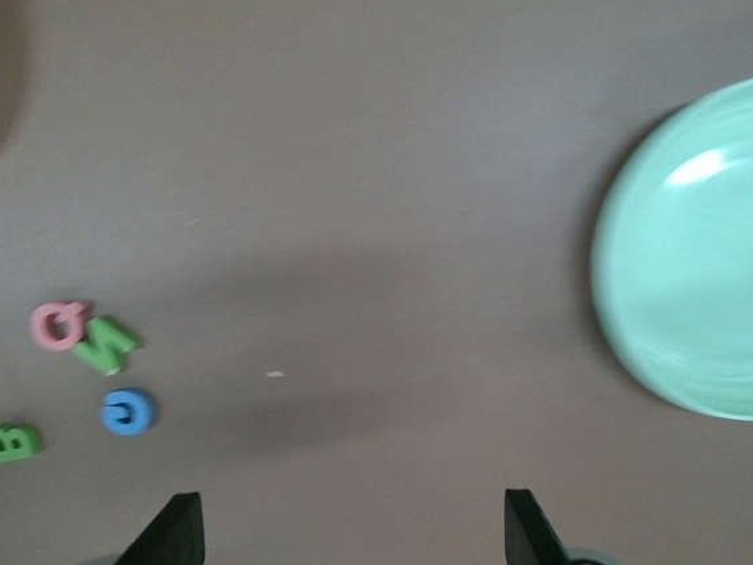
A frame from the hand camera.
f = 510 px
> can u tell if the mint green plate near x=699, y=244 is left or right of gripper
right
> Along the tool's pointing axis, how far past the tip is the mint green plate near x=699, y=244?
15.6 centimeters
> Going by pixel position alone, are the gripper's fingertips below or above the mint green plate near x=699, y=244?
below
